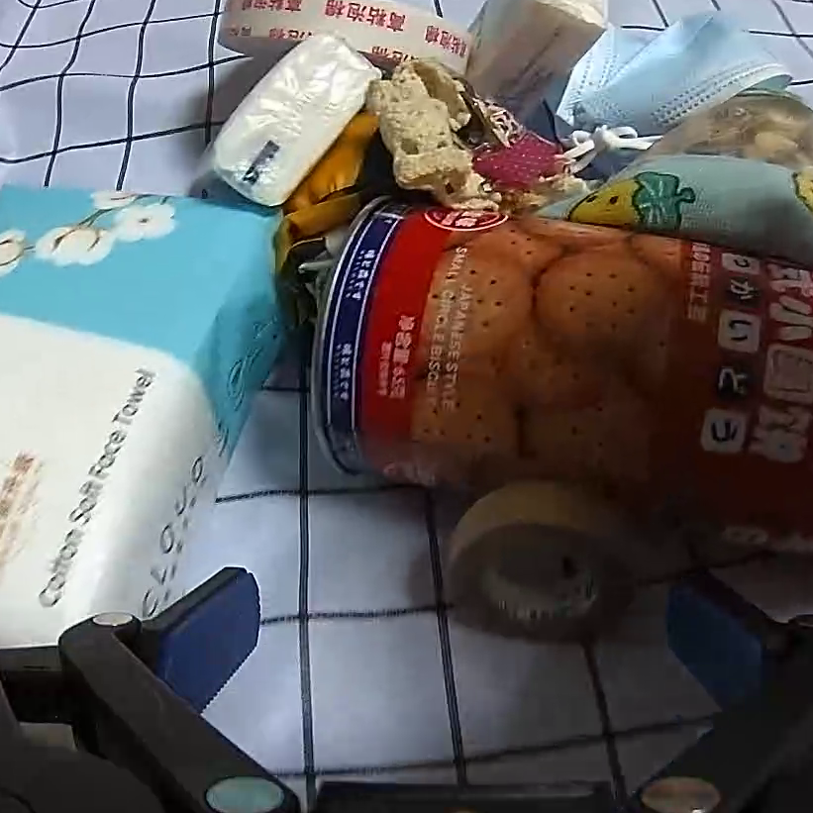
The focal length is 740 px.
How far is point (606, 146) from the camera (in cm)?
22.6
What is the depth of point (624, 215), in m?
0.17
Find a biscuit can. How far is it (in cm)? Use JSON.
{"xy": [649, 396], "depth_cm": 14.2}
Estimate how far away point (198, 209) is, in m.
0.19
